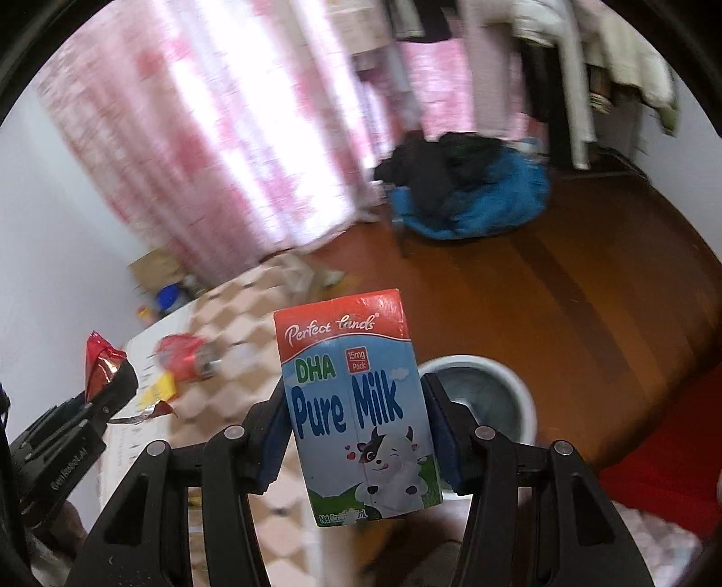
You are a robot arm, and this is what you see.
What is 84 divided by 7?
It is 12.

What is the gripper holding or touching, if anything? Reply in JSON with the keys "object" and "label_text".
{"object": "carton", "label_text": "Pure Milk"}

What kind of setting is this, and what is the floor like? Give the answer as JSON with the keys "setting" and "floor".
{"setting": "indoor room with curtains and hanging clothes", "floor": "brown, wood-like"}

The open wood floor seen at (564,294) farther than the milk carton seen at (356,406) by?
23.9 inches.

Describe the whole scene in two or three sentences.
A black gripper is in a lived-in room, with a colourful carton between its jaws. Pink and white patterned curtains hang at the back, and clothes hang to the right of them. Below are a brown floor, a surface with a checked pattern, a round pale container and a blue bundle with dark cloth on top.

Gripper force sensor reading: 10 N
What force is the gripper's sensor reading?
The gripper's force sensor reads 10 N.

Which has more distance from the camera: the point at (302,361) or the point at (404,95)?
The point at (404,95).

